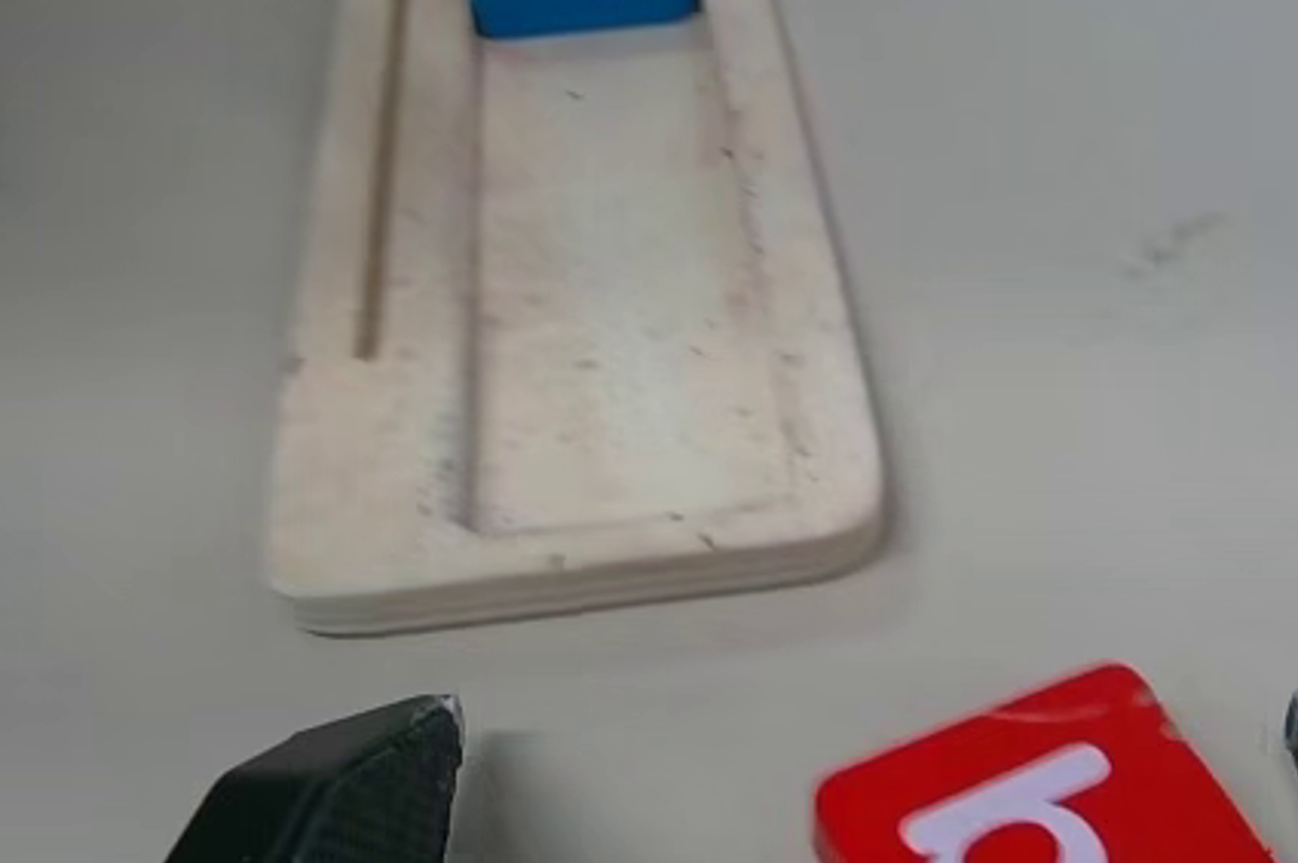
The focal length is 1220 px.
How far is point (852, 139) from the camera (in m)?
0.158
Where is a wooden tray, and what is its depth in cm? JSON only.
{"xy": [687, 399], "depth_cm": 13.1}
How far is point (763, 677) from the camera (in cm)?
11.5
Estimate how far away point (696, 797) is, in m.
0.108
